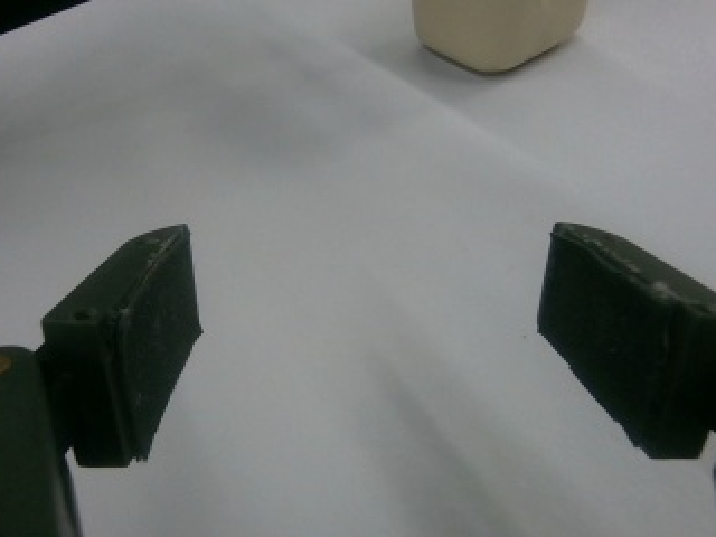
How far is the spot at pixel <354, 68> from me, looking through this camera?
317 millimetres
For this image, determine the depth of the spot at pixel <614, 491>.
140 millimetres
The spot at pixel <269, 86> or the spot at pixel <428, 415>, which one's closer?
The spot at pixel <428, 415>
